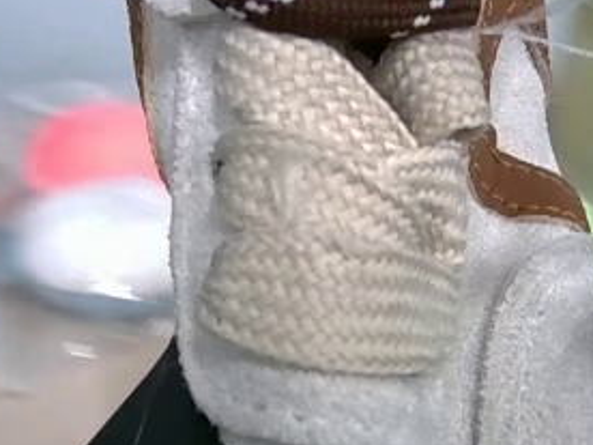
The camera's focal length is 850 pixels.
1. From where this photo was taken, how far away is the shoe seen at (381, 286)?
0.062 metres
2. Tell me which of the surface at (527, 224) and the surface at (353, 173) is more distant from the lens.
The surface at (527, 224)
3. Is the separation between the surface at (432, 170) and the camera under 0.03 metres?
No
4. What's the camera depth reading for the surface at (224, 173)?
0.066 metres
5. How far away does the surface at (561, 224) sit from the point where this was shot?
0.092 metres
